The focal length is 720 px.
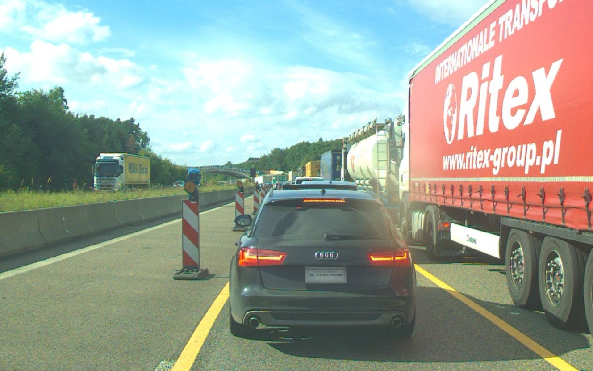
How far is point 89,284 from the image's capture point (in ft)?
35.5

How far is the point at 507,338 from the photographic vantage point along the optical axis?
7106mm

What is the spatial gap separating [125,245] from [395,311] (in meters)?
12.1

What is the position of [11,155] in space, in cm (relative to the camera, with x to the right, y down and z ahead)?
(-2496, -250, 6396)

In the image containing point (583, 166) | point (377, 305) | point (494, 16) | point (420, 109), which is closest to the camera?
point (377, 305)

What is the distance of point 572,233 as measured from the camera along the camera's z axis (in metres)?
7.18

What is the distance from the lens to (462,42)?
11.9 meters

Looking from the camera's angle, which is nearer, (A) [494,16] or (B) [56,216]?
(A) [494,16]

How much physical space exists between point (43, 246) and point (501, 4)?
1169 cm

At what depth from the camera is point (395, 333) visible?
6628 mm

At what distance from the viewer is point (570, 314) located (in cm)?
754

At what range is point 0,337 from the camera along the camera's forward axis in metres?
7.14

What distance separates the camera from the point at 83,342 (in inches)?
277

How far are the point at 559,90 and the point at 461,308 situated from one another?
2.85 m

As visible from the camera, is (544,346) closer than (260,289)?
No

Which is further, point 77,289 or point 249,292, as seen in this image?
point 77,289

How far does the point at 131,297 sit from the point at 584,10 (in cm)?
648

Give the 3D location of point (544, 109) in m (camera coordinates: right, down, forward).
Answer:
(2.77, -0.81, 8.00)

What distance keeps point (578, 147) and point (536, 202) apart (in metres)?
1.42

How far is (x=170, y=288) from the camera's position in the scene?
418 inches

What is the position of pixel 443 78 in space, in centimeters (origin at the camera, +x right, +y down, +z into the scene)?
(276, -192, 1348)

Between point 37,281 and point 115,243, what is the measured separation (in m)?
6.83

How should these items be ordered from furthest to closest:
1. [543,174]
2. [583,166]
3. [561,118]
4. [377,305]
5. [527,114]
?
[527,114] > [543,174] > [561,118] > [583,166] > [377,305]
